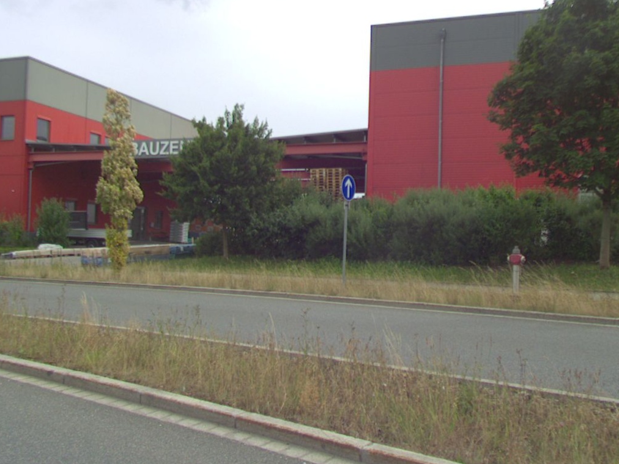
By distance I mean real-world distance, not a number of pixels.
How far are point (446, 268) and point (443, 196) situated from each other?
4.18 m

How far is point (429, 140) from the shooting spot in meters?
29.5

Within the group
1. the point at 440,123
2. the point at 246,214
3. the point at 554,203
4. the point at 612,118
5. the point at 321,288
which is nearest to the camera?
the point at 321,288

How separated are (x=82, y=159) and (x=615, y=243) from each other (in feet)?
97.9

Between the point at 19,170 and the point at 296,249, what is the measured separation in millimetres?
22467

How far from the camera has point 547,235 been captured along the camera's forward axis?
20.2 meters

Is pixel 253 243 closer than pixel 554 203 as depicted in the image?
No

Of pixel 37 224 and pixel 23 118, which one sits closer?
pixel 37 224

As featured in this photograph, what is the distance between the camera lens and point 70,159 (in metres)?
37.3

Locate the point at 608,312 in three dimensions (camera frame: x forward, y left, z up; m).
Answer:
(9.68, -4.80, -1.25)

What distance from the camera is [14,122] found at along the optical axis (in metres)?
38.3

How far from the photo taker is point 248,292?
1379cm

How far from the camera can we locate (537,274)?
18.2 metres

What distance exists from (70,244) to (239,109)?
1606cm

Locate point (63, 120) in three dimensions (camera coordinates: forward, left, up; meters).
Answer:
(41.21, 16.38, 7.24)

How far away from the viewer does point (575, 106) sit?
17.7 m

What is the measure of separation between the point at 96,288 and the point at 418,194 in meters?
12.8

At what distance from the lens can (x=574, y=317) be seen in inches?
380

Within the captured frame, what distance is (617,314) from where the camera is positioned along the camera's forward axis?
31.3 ft

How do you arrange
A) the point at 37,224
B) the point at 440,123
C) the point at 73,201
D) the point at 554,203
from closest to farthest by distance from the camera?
the point at 554,203, the point at 440,123, the point at 37,224, the point at 73,201

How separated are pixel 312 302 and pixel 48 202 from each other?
2713 cm

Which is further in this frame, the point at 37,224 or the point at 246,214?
the point at 37,224

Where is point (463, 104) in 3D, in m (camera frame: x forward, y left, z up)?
(29.03, -7.40, 5.93)
